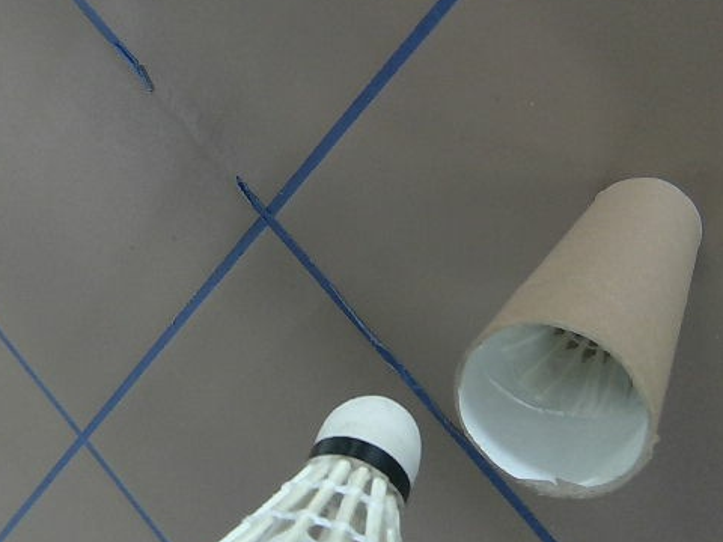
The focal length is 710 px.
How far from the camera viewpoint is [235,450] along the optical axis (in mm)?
679

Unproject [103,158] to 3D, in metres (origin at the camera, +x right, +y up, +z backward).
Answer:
(-0.234, 0.102, -0.634)

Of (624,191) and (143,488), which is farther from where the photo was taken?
(143,488)

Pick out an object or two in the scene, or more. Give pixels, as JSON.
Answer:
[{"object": "cork", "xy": [369, 435]}]

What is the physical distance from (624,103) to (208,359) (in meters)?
0.421

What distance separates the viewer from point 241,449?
673 mm

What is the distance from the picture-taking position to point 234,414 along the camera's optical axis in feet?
2.171

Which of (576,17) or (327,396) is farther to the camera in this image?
(327,396)

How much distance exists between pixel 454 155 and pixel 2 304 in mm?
578

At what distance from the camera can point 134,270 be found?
0.663m

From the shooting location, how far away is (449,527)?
580 mm

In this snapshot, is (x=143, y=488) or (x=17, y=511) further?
(x=17, y=511)

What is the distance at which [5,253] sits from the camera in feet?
2.481

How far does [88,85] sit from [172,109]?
0.320 ft

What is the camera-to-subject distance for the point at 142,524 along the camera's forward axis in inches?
31.48

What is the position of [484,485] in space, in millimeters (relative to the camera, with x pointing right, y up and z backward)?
(94, -164, -547)

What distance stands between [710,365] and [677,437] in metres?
0.056

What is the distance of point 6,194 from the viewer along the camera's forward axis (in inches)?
28.39
